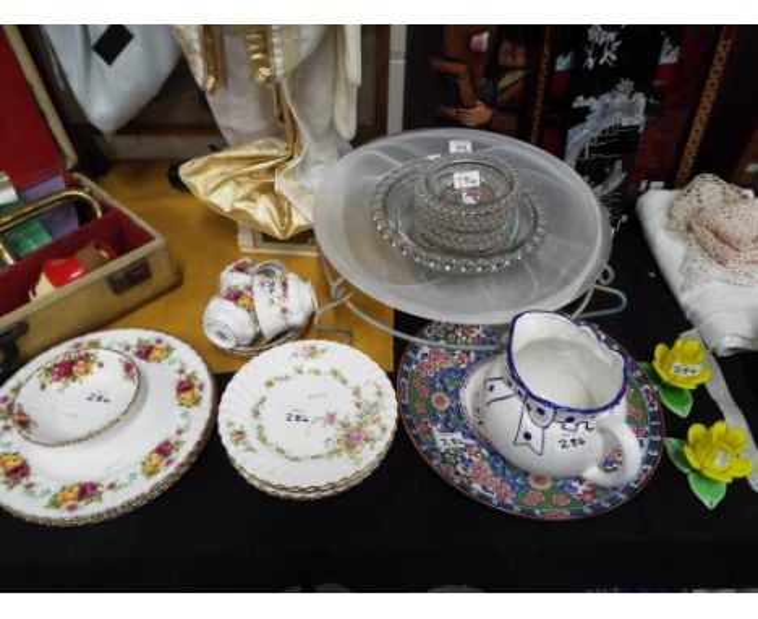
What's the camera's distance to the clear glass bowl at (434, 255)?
105.1 cm
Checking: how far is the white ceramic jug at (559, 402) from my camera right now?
103.4 cm
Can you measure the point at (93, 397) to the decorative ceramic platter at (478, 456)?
47.2 cm
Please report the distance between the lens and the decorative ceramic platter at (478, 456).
106.1 cm
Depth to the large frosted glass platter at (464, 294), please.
102.2 cm
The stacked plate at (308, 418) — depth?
110.0 cm
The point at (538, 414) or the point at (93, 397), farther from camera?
the point at (93, 397)
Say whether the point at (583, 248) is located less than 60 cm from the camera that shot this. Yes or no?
no
